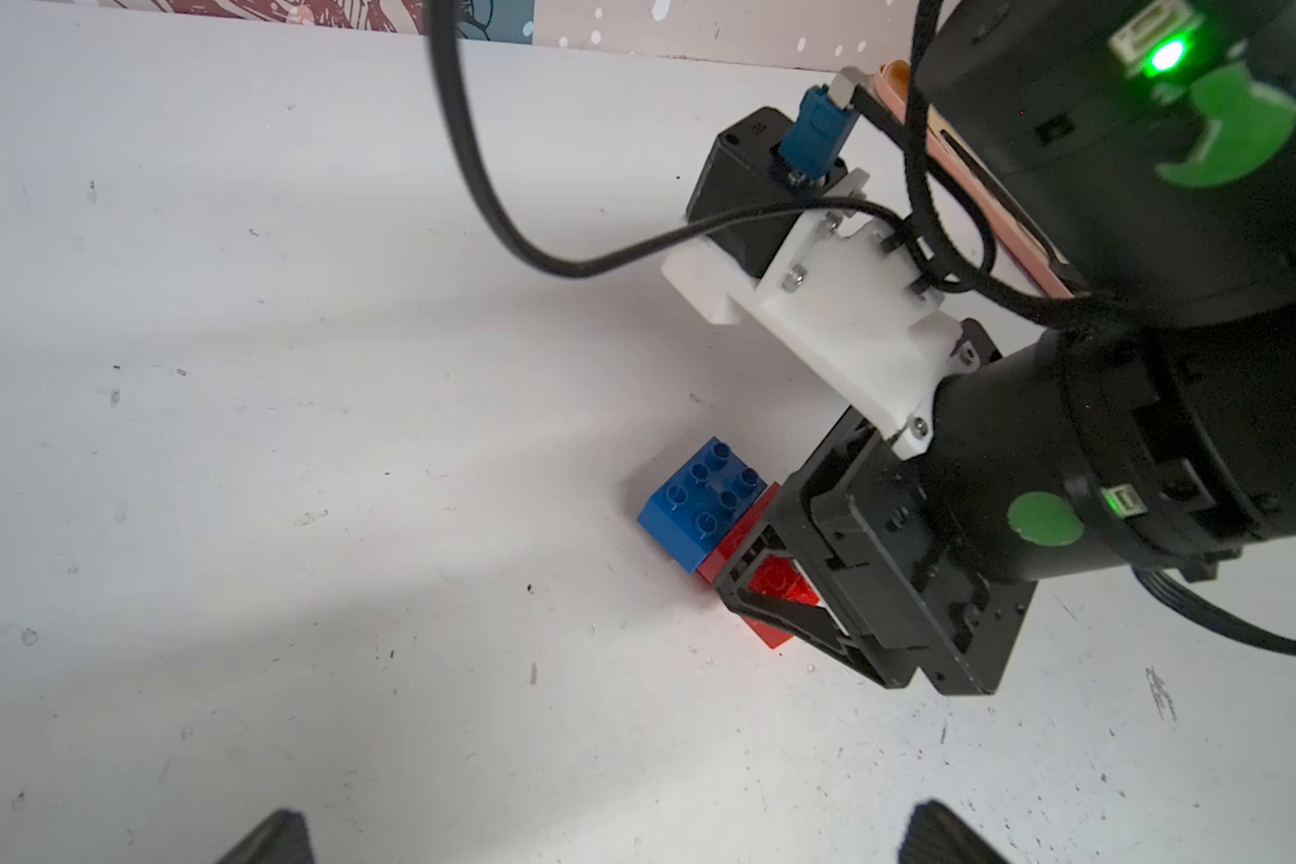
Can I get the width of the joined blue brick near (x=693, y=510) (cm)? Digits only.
3.3
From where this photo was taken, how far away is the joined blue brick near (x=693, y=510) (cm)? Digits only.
26.9
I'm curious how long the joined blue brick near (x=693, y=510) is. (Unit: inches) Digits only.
2.1
